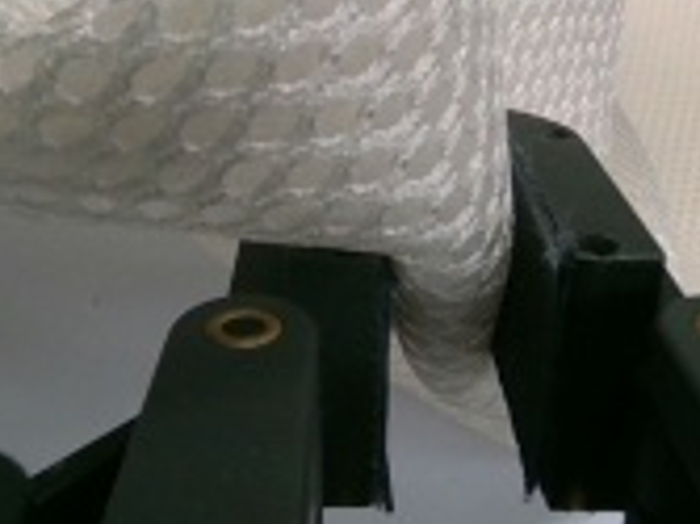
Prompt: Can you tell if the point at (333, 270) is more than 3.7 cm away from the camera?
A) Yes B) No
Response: A) Yes

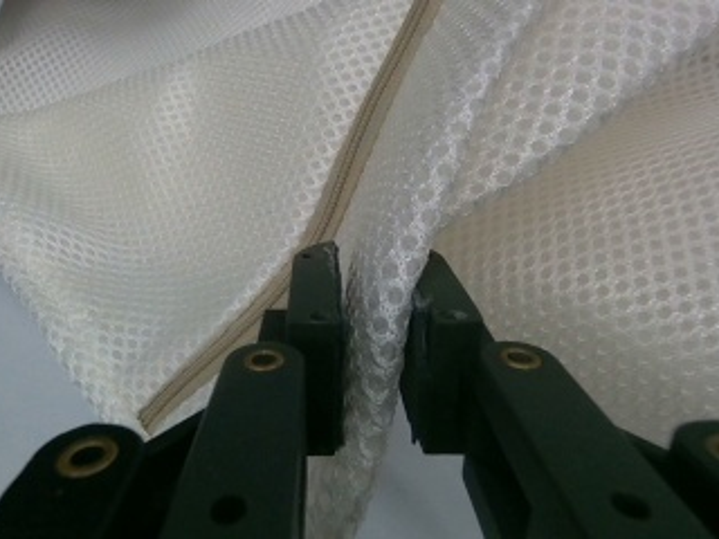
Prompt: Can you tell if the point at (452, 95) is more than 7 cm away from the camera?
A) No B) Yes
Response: B) Yes

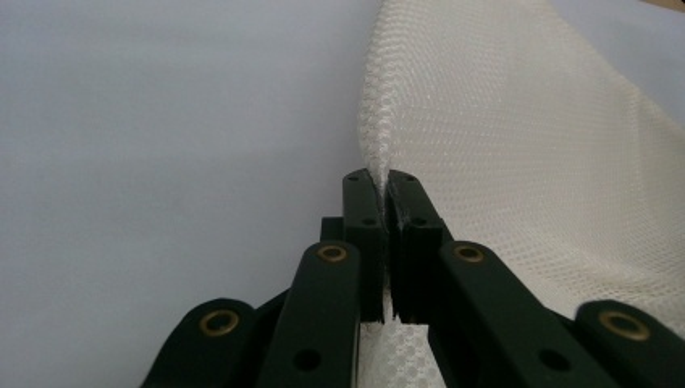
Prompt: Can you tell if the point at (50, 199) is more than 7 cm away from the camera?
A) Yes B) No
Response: A) Yes

